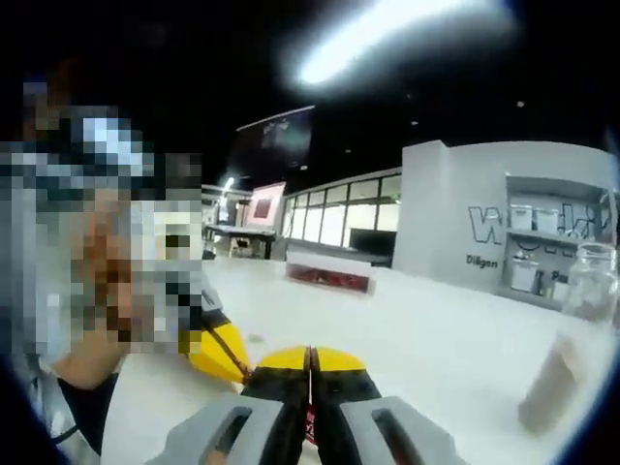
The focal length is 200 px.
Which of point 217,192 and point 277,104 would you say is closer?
point 277,104

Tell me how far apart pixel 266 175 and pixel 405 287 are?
0.802 m

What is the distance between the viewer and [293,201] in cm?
589.2

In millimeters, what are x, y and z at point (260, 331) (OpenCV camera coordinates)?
(-70, 111, 256)

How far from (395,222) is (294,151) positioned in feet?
10.250

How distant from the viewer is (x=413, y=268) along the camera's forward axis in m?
2.556

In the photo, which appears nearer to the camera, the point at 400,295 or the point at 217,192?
the point at 400,295

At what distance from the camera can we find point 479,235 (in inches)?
74.50

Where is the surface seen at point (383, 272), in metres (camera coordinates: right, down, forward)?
(0.375, 0.119, 1.028)

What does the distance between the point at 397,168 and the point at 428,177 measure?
125.3cm

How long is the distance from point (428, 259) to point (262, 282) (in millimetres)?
2487

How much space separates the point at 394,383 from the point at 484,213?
269.5 centimetres

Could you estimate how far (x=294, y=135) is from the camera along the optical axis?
2.804 ft

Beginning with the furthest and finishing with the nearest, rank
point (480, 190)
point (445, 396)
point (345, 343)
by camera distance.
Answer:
1. point (480, 190)
2. point (345, 343)
3. point (445, 396)

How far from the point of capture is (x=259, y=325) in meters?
0.275

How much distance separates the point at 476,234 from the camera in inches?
75.97

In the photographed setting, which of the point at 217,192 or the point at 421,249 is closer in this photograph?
the point at 421,249

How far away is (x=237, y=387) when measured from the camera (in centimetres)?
13.8

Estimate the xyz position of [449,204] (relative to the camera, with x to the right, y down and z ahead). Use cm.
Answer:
(180.9, -59.9, 221.6)

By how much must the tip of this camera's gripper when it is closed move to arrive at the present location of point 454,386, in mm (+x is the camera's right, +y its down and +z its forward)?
(147, 95, 19)

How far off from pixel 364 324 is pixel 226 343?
259 millimetres

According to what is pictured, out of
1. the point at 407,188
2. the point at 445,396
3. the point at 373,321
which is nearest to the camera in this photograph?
the point at 445,396

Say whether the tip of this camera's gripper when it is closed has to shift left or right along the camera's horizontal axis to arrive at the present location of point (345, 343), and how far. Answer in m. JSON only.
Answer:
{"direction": "right", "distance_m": 0.034}

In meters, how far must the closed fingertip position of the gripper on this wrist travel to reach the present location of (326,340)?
0.148

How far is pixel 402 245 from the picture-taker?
8.977 feet

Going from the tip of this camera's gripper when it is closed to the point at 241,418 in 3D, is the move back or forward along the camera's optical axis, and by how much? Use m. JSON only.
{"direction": "back", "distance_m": 0.083}

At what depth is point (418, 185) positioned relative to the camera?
2507 millimetres
